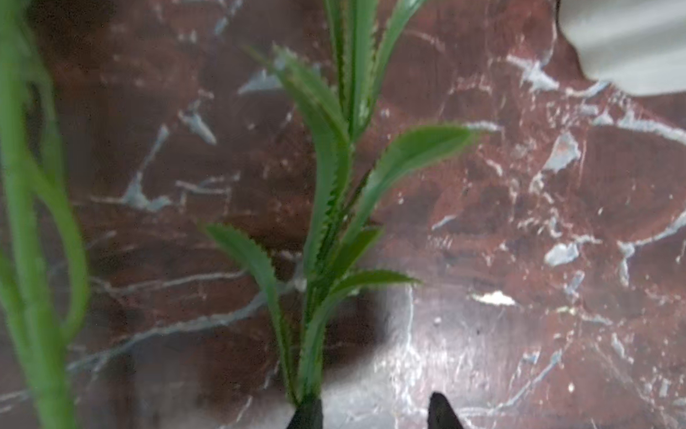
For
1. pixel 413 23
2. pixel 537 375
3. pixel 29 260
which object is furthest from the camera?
pixel 537 375

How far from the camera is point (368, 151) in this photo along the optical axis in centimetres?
10.5

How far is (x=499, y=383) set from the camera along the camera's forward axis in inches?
4.93

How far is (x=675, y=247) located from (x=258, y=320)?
14.9cm

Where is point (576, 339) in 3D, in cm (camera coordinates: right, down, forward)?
(8.4, 4.2, 12.7)

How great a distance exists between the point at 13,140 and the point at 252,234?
0.051m

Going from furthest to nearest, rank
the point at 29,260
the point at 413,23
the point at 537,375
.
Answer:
the point at 537,375, the point at 413,23, the point at 29,260

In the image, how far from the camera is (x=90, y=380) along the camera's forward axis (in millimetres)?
103

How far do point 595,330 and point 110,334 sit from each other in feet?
0.503

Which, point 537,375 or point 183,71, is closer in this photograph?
point 183,71

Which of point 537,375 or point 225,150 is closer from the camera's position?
point 225,150

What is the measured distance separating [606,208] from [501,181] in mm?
43

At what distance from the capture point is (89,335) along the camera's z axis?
0.101m

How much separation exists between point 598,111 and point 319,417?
12.1 cm

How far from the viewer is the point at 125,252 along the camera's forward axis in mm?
99

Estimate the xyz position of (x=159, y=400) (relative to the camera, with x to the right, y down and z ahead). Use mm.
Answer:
(-49, 47, 107)

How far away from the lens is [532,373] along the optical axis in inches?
4.99

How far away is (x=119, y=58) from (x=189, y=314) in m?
0.062

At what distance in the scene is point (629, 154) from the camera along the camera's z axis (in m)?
0.119

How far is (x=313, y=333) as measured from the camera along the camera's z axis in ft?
0.349

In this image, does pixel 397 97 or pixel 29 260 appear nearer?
pixel 29 260

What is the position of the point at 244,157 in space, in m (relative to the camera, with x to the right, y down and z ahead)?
(-0.025, -0.014, 0.100)

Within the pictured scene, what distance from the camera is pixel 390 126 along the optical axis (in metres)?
0.104
